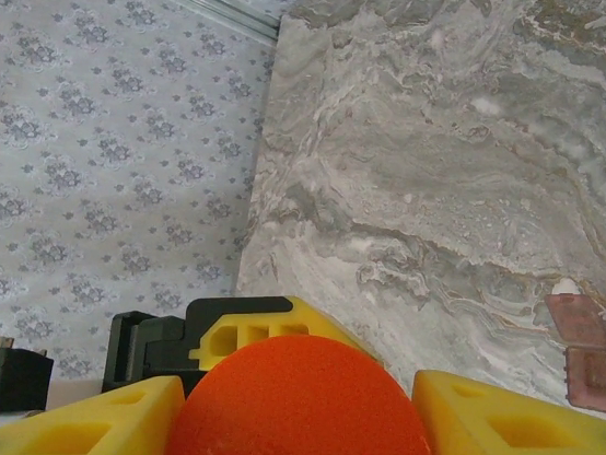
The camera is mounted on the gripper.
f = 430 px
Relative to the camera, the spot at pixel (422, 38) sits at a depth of 47.4 cm.
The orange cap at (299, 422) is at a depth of 7.3 cm.
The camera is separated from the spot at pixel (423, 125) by 45.1 cm.
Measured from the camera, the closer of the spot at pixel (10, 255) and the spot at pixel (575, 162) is the spot at pixel (575, 162).
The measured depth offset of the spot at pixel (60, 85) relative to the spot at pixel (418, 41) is 15.8 cm.
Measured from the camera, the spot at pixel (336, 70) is 60.2 cm away.
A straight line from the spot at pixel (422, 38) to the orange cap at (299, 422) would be 48.7 cm long.
